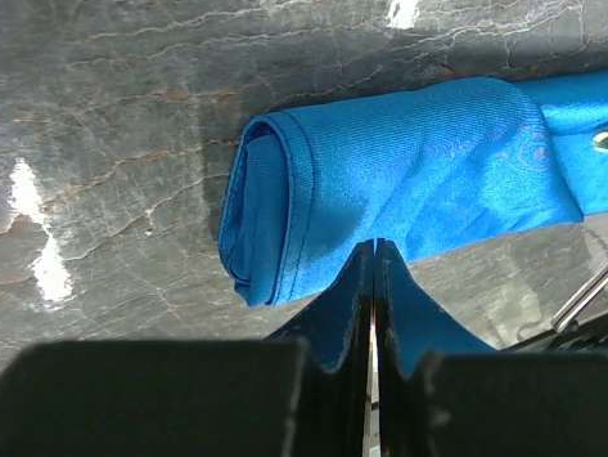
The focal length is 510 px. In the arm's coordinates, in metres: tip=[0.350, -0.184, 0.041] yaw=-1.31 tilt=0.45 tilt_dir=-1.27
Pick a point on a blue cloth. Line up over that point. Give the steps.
Blue cloth: pixel (440, 167)
Where the gripper would land: (366, 238)
Gap right in the picture ~ 0.026 m
Gap up in the picture ~ 0.016 m
Picture right, in the arm's axes = (cos(yaw), sin(yaw)) = (cos(-1.31), sin(-1.31)) = (0.258, -0.966)
Picture up, in the arm's axes = (-sin(yaw), cos(yaw)) = (0.966, 0.258)
Move = gap right * picture right + gap up * picture up = 0.026 * (0.258, -0.966) + 0.016 * (0.966, 0.258) = (0.022, -0.021) m
Goal = tip + move = (0.350, -0.184) + (0.022, -0.021) = (0.372, -0.205) m
Distance to move = sqrt(0.022**2 + (-0.021)**2) = 0.030 m
Lined up already (within 0.02 m)? 0.030 >= 0.02, so no
